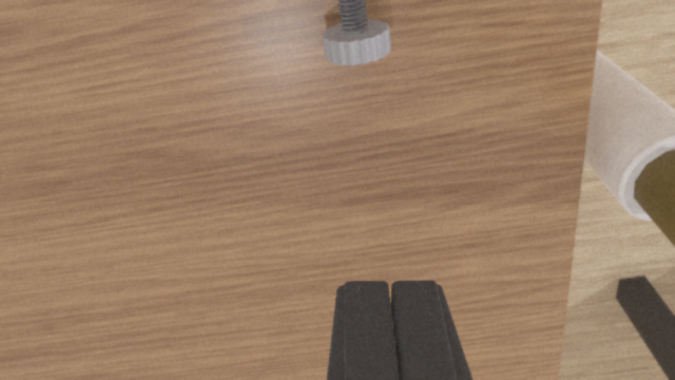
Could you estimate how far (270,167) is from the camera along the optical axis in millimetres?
471

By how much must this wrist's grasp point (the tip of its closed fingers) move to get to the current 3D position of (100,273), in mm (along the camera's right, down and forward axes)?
(-244, 55, 410)

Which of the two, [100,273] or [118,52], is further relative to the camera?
[100,273]

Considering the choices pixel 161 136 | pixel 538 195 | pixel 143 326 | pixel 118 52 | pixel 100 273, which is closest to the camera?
pixel 118 52

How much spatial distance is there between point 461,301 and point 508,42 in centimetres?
27.7

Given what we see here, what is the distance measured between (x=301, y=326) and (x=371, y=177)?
0.200 meters

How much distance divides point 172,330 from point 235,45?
325 mm

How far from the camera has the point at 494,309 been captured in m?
0.579

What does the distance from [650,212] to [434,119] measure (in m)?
0.196

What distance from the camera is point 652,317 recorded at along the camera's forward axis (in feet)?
4.888

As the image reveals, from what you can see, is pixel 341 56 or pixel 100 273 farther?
pixel 100 273

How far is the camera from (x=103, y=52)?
1.344 ft

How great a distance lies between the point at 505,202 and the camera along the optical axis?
1.642 feet

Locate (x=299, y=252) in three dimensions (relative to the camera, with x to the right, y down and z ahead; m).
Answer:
(-0.037, 0.061, 0.525)

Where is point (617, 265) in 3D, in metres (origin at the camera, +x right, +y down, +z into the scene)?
(0.827, 0.223, 1.596)

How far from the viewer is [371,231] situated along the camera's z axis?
514 millimetres

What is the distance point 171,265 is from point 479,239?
301mm

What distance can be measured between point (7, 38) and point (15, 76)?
0.030 metres

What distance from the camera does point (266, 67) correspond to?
42.1 centimetres

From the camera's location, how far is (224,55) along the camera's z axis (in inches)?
16.31

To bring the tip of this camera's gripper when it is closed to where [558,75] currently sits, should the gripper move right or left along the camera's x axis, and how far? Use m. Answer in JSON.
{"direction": "right", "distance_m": 0.166}

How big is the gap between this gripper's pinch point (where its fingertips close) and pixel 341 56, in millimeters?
278

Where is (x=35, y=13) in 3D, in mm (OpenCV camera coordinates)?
(-219, -128, 392)

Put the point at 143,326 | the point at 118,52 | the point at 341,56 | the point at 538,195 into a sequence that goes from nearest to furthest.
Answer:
the point at 341,56
the point at 118,52
the point at 538,195
the point at 143,326

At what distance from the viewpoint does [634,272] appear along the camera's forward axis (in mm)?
1615

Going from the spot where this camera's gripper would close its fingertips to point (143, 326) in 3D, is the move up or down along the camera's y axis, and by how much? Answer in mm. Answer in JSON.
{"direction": "down", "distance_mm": 118}
